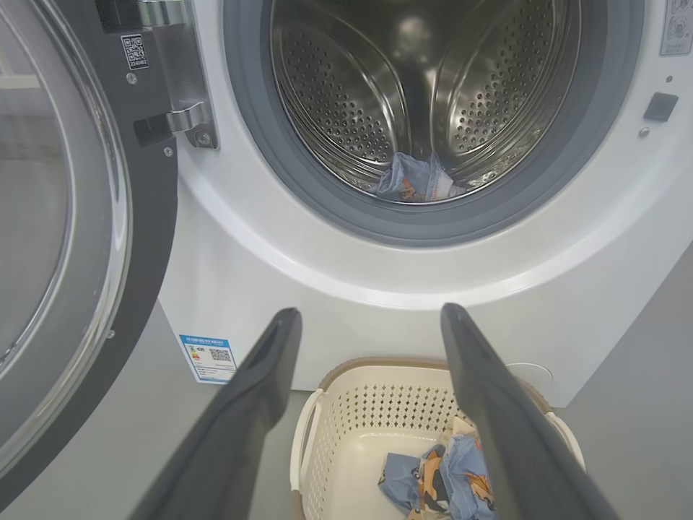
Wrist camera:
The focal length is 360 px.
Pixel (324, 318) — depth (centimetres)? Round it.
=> It's roughly 43 centimetres from the lens.
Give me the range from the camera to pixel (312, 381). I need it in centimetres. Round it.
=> About 52 centimetres.
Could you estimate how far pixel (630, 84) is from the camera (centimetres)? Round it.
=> Looks like 26 centimetres.
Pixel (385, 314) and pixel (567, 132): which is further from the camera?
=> That's pixel (385, 314).
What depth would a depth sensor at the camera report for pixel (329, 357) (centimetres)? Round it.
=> That's 48 centimetres.
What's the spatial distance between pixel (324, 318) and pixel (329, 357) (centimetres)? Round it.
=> It comes to 8 centimetres.
